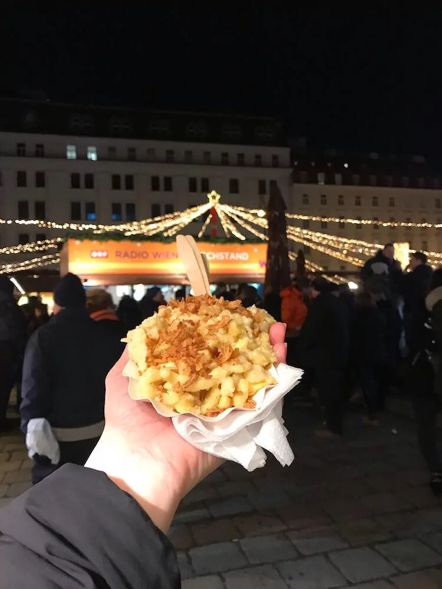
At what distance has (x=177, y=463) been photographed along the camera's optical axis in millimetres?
1322

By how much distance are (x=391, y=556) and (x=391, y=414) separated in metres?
4.02

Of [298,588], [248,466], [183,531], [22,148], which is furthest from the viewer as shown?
[22,148]

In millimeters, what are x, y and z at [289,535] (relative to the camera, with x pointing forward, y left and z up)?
(3678, -547, -1933)

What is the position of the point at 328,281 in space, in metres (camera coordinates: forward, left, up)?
(6.66, -1.56, 0.18)

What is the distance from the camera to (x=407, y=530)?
145 inches

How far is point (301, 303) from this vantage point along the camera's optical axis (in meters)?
7.99

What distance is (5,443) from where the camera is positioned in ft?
20.9

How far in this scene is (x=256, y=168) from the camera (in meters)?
44.5

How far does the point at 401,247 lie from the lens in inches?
573

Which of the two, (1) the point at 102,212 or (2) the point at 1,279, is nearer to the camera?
(2) the point at 1,279

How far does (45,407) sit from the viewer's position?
3184mm

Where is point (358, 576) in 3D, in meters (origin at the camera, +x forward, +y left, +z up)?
(3.06, -0.92, -1.89)

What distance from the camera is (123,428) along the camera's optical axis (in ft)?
4.56

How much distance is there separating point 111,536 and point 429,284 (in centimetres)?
511

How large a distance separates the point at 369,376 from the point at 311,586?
14.0 feet

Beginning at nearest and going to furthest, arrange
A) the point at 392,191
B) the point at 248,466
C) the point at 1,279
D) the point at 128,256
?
the point at 248,466 < the point at 1,279 < the point at 128,256 < the point at 392,191

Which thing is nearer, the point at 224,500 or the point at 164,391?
the point at 164,391

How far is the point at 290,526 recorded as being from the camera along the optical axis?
382cm

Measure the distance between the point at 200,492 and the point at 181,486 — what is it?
3687mm

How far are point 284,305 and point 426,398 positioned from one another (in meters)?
3.74

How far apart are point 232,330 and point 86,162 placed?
140 feet

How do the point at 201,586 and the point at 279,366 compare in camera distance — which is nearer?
the point at 279,366
